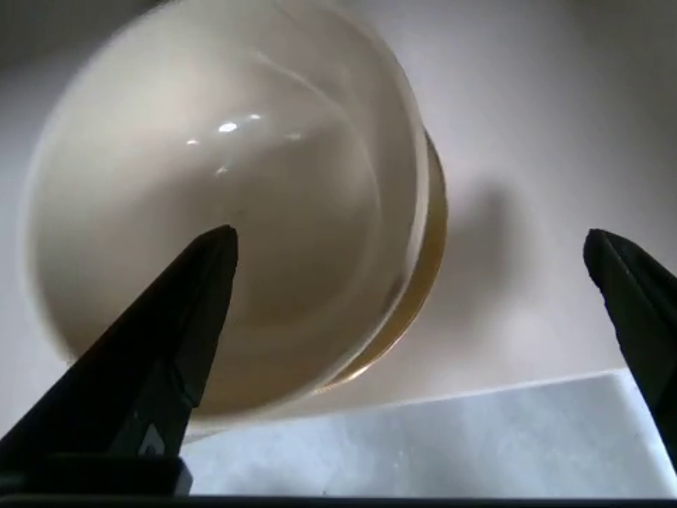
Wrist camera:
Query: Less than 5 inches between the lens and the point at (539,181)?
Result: No
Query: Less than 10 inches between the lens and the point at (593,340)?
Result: Yes
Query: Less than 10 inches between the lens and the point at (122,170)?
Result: Yes
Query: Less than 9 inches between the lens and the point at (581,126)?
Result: Yes
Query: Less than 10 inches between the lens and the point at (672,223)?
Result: Yes
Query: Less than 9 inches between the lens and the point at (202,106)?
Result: Yes
